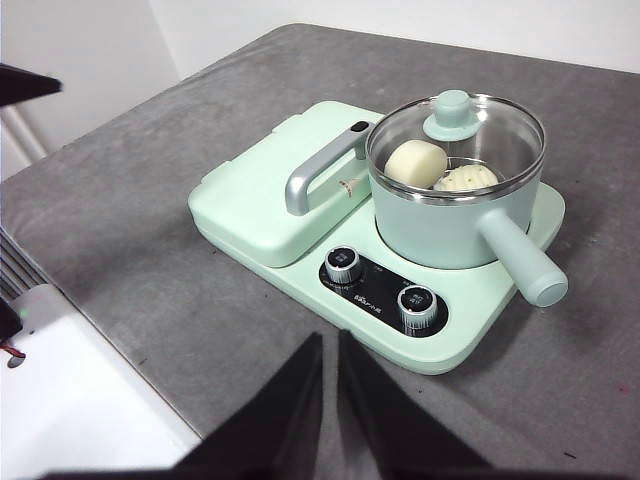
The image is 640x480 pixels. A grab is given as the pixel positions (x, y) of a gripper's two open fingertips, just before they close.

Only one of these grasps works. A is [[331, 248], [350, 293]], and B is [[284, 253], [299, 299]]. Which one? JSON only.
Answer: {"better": "A", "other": "misses"}

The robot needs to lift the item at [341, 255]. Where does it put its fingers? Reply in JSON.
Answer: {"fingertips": [[319, 250], [372, 288]]}

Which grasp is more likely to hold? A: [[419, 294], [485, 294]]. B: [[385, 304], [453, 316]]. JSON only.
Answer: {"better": "B", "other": "finger_hits_object"}

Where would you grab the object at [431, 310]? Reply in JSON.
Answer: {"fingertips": [[386, 310], [451, 310]]}

